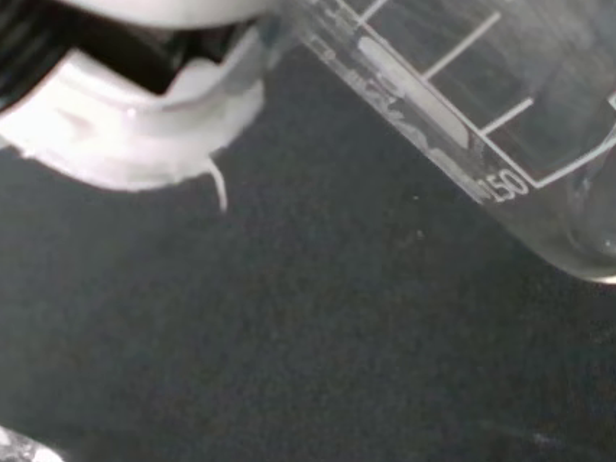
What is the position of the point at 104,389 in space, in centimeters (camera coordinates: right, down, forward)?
(-5.4, 4.2, 23.7)

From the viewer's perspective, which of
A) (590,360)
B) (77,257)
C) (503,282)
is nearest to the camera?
(590,360)

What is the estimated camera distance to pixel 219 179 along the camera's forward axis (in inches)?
9.82

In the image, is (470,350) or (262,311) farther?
(262,311)

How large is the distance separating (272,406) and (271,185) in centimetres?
6.8

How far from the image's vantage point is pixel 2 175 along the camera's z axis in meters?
0.357

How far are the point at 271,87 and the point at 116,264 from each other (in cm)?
7.1

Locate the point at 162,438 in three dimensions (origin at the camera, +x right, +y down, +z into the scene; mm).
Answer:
(-35, 50, 212)

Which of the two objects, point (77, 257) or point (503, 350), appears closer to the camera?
point (503, 350)

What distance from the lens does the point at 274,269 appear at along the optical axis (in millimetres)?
220

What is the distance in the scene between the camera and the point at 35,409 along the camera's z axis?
0.831 feet

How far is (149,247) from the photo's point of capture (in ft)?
0.856

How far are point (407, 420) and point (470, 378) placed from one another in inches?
0.60

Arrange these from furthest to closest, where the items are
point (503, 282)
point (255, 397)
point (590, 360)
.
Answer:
point (255, 397) → point (503, 282) → point (590, 360)

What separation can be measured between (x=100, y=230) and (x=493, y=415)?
0.164 metres

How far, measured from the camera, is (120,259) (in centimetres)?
26.7

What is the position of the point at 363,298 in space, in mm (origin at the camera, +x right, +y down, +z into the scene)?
(12, 15, 195)

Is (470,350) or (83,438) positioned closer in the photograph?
(470,350)

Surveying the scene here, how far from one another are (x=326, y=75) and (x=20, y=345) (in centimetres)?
12.6

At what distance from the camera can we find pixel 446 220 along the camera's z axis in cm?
19.2

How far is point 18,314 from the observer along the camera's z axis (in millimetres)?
289

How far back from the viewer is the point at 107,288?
10.39 inches

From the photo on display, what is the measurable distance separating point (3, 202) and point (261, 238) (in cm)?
15.3
